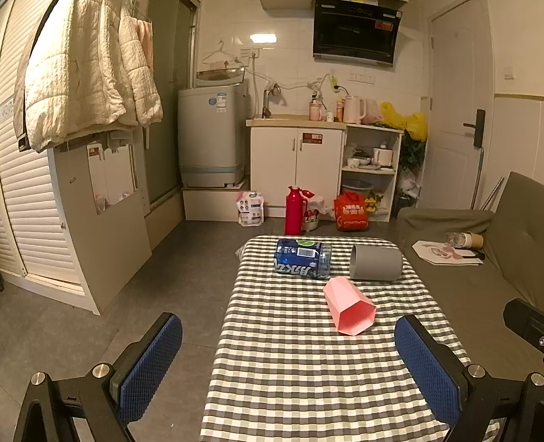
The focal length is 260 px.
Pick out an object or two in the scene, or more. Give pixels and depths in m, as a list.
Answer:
- white cabinet (99, 207): 1.059 m
- blue bottle (304, 258): 0.494 m
- pink faceted cup (349, 306): 0.349 m
- checked tablecloth (310, 392): 0.276 m
- grey cup (375, 263): 0.476 m

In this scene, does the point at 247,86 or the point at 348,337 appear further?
the point at 247,86

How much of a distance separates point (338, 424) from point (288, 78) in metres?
2.399

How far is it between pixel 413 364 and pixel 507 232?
125.9 centimetres

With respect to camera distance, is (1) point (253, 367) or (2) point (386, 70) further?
(2) point (386, 70)

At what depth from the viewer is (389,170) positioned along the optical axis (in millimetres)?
1998

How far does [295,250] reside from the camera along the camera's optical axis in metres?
0.502

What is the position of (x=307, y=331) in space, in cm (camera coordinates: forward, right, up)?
(38.0, 5.5, -17.4)

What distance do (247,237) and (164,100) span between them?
1209 mm

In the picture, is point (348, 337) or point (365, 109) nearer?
point (348, 337)

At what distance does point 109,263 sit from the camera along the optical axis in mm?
1134

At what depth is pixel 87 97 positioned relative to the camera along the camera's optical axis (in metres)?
0.684

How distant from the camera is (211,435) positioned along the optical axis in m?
0.215

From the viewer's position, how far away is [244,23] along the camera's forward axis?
74.93 inches

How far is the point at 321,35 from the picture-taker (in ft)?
5.801

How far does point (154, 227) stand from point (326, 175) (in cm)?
133.4

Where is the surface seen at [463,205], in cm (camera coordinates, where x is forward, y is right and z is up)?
(140.2, 128.1, 13.1)

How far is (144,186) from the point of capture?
1.529 m
